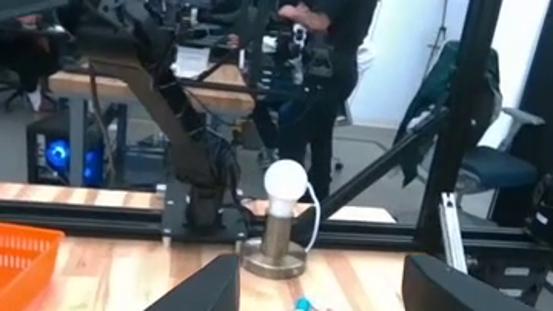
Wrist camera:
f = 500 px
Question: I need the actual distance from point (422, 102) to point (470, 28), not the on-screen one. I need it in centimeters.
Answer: 206.8 centimeters

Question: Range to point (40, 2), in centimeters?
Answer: 37.0 centimeters

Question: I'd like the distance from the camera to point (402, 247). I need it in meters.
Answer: 0.795 meters

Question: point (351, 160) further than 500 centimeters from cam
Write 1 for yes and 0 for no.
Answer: 0

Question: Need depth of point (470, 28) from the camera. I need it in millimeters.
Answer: 703 millimeters

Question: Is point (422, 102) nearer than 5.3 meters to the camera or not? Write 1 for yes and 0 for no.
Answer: 1

